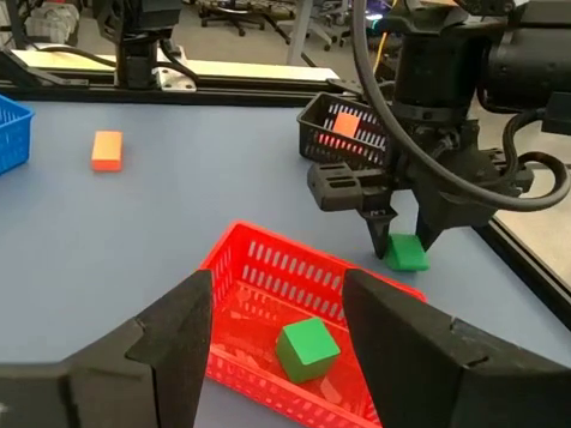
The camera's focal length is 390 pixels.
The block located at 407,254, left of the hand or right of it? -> Confirmed: right.
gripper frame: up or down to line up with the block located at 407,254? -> It's down.
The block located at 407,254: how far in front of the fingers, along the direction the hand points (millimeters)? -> About 232 millimeters, forward only.
